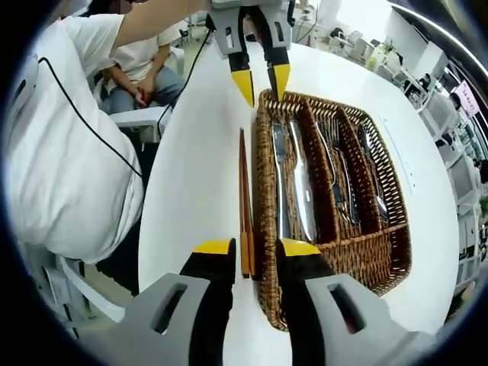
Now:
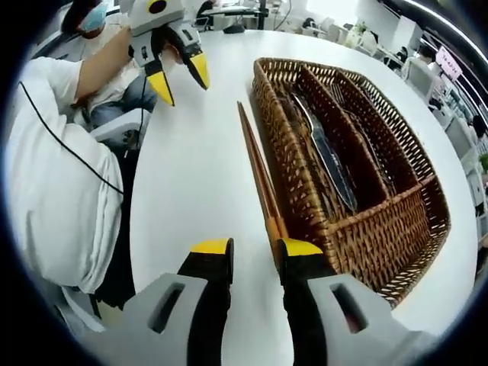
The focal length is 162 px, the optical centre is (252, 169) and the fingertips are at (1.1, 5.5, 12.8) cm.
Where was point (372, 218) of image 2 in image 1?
[328, 250]
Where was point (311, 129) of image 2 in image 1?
[296, 164]
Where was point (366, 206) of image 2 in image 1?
[322, 239]
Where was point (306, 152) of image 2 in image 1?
[285, 185]
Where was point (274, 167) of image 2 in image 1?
[257, 193]
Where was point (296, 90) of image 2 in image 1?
[296, 121]
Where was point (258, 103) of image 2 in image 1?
[257, 133]
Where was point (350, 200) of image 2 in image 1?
[310, 232]
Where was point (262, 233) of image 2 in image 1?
[237, 243]
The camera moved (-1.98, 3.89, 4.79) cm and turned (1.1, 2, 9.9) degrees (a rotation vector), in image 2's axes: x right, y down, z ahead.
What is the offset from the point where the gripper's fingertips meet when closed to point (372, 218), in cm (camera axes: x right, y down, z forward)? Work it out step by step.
In image 1: (328, 250)
Lens distortion: too large to triangulate
Depth ≈ 13.8 cm
Right of the camera ≈ 13.3 cm
Down from the camera ≈ 5.4 cm
Offset = (right, down, depth) - fingertips = (13.3, 5.4, 13.8) - (1.1, 5.5, 12.8) = (12.2, -0.1, 1.0) cm
Between the fingers? no
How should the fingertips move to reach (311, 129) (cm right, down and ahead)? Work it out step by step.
In image 1: (296, 164)
Lens distortion: too large to triangulate
Depth ≈ 19.5 cm
Right of the camera ≈ 7.6 cm
Down from the camera ≈ -5.2 cm
Offset = (right, down, depth) - fingertips = (7.6, -5.2, 19.5) - (1.1, 5.5, 12.8) = (6.5, -10.7, 6.7) cm
Between the fingers? no
